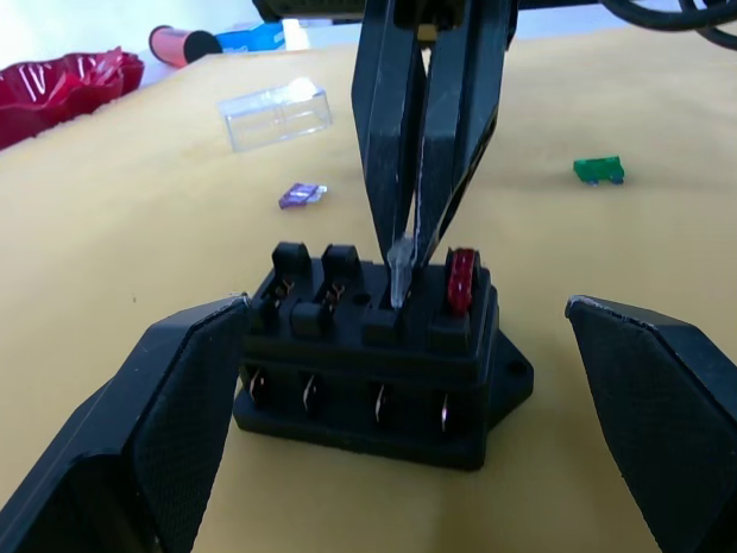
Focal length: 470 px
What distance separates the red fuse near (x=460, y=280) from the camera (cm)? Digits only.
10.3
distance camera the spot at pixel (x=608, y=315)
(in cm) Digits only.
8.7
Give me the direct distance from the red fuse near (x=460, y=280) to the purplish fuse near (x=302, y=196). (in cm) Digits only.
13.7
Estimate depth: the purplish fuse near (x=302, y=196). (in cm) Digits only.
22.4
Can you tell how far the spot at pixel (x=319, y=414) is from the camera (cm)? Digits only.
12.1
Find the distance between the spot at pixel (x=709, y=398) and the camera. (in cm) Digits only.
6.2
